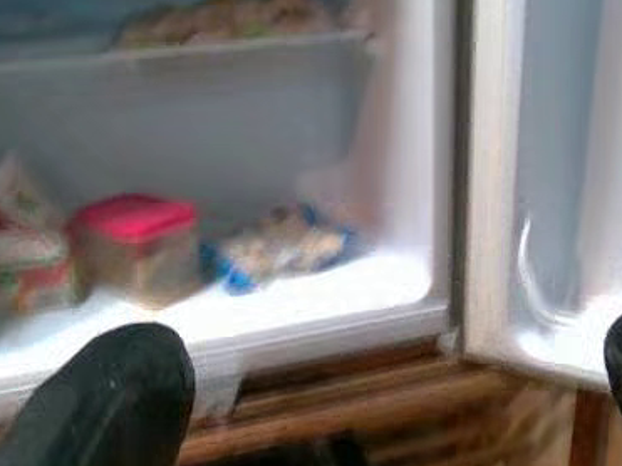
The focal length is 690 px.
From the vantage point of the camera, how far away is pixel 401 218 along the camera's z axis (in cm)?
57.3

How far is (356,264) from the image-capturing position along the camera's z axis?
0.566m

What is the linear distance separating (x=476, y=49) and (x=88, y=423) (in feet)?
1.186

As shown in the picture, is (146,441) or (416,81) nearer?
(146,441)

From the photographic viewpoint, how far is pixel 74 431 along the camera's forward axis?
67mm

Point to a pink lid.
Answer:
(138, 210)

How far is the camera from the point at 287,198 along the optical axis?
0.657 m

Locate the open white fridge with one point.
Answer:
[166,133]

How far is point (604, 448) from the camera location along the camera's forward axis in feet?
1.816

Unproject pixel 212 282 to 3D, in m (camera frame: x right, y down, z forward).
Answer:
(-0.080, 0.041, 0.558)

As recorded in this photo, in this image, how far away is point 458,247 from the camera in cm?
49.8

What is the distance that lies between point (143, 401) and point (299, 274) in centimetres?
47.9

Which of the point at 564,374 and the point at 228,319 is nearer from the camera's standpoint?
the point at 564,374

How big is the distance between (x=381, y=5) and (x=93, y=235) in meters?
0.283

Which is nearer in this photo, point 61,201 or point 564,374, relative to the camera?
point 564,374

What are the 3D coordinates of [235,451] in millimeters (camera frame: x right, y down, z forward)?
(-49, 144, 439)

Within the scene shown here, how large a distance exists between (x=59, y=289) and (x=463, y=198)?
0.308 meters

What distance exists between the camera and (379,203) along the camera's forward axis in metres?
0.610

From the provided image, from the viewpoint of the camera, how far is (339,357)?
504 mm
